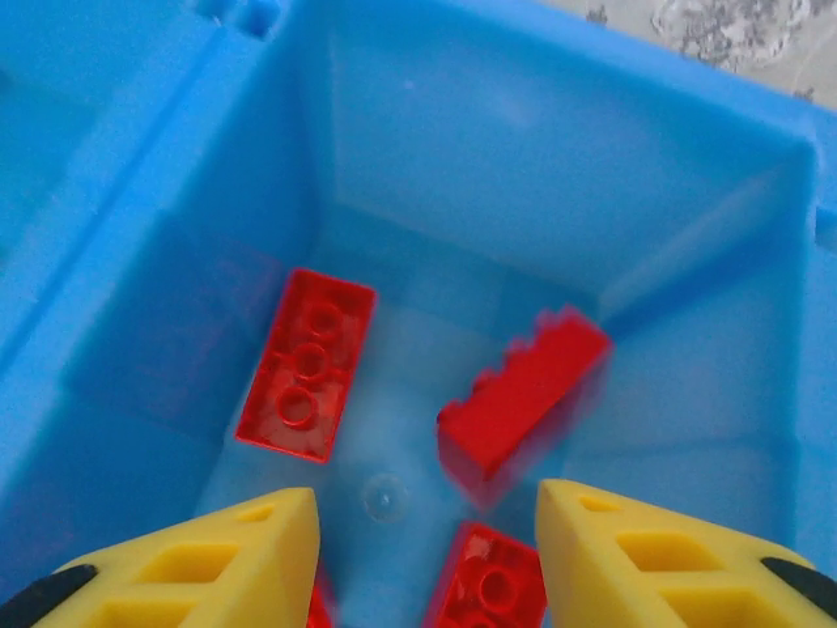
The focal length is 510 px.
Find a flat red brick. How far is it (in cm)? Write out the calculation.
Position in the image: (307, 366)
Edge pixels: (280, 452), (332, 278)
Apparent size = √((332 − 280)² + (452 − 278)²) = 182 px
Physical size ≈ 6.4 cm
Depth = focal length × physical size ÷ apparent size = 510 × 6.4 ÷ 182 = 17.9 cm
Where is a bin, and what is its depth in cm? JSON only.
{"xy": [549, 170], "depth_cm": 16.5}
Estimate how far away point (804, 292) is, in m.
0.113
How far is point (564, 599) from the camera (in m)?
0.078
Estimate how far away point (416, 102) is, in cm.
15.6
